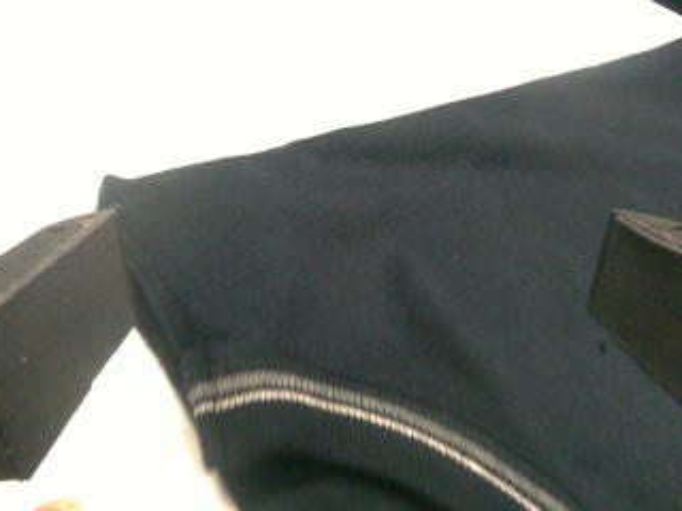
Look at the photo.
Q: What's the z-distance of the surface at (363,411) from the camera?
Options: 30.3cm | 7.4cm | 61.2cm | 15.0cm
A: 15.0cm
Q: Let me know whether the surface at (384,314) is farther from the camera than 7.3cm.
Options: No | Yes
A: Yes
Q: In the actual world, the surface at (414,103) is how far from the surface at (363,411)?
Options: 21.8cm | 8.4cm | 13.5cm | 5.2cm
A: 21.8cm
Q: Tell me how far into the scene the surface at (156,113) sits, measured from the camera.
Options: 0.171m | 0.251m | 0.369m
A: 0.251m
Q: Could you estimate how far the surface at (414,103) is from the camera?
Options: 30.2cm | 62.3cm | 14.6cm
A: 30.2cm
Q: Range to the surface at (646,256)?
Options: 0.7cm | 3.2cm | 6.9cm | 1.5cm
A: 6.9cm
